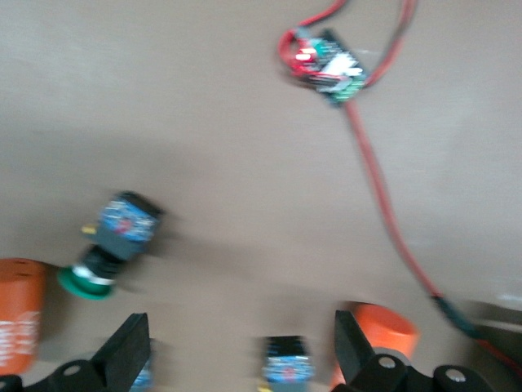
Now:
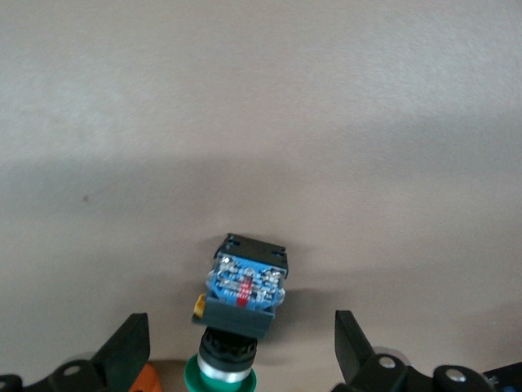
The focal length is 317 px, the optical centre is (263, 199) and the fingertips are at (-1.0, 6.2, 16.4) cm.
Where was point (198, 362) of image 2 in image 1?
[72, 268]
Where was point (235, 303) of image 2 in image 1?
[115, 231]
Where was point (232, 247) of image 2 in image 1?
[127, 196]
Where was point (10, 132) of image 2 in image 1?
out of view
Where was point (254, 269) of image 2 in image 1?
[138, 214]
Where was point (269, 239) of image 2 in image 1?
[154, 202]
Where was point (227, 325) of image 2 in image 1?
[104, 244]
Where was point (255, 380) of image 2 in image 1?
[111, 290]
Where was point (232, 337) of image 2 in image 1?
[104, 253]
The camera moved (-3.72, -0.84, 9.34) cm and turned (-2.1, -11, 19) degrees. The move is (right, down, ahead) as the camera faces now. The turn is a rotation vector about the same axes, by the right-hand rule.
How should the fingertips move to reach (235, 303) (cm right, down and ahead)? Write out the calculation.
In image 1: (115, 231)
Lens distortion: small
With the camera's turn undone = (115, 231) rotated by (2.1, 11, -19) degrees = (198, 252)
Disparity in y = 252 - 303 = -51 px
Pixels from centre = 252 - 199 = 53 px
Depth = (focal length · move down - pixels from centre · move ahead) / disparity = (317 · (-0.84) - 53 · 9.34) / (-51) = (-266.28 - 495.02) / (-51) = -761.3 / (-51) = 14.9 cm
Right of the camera = (x - centre x) · depth / focal length = (235 - 263) · 14.9 / 317 = -1.3 cm
Down from the camera = (y - centre y) · depth / focal length = (303 - 199) · 14.9 / 317 = 4.9 cm
Offset = (right, down, depth) - fingertips = (-1.3, 4.9, 14.9) - (-1.0, 6.2, 16.4) = (-0.3, -1.3, -1.5) cm
Is that point where the fingertips would close? maybe
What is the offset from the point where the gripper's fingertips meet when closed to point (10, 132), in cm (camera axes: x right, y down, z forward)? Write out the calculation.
In image 1: out of view, so can't triangulate
Depth by eye ≈ 15.8 cm
Right of the camera ≈ -12.8 cm
Down from the camera ≈ -3.4 cm
Offset = (right, down, depth) - fingertips = (-12.8, -3.4, 15.8) - (-1.0, 6.2, 16.4) = (-11.8, -9.6, -0.6) cm
Is that point where the fingertips would close? no
